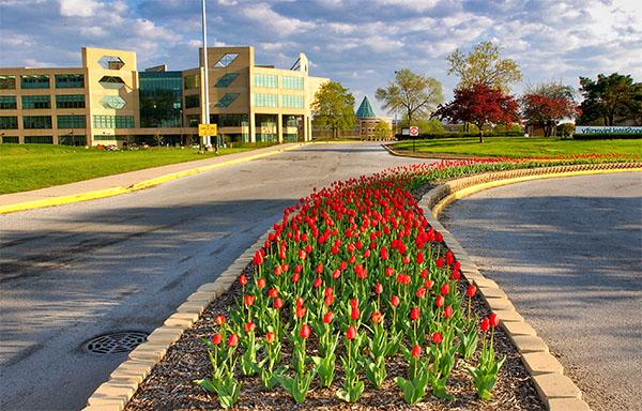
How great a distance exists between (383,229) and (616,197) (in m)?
11.9

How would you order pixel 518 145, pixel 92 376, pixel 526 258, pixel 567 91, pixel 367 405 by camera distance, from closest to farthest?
1. pixel 367 405
2. pixel 92 376
3. pixel 526 258
4. pixel 518 145
5. pixel 567 91

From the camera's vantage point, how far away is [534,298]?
241 inches

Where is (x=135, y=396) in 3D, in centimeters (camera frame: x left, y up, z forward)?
(113, -116, 330)

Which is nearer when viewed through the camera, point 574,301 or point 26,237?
point 574,301

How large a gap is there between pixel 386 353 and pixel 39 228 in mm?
8773

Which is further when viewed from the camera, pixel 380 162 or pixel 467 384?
pixel 380 162

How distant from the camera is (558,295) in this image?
6.19m

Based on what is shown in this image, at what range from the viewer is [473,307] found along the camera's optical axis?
16.4 ft

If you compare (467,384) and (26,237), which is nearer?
(467,384)

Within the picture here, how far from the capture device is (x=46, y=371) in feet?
13.7

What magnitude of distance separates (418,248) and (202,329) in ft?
7.66

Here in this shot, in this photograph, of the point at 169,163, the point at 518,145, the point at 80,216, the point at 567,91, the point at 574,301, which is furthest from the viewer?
the point at 567,91

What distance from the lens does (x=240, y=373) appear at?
3545 millimetres

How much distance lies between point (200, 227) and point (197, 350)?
6.68 meters

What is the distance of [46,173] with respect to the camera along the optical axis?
20172 mm

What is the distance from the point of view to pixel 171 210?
1270 cm

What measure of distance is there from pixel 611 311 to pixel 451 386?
3063 mm

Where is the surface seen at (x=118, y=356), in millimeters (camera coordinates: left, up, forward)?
(1668, -1245, 4473)

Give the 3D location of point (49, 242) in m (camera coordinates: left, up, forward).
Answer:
(4.48, -0.61, 8.98)

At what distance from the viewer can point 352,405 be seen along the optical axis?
318 cm

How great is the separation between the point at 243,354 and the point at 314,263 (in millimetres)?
2238

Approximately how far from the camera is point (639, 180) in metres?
20.9
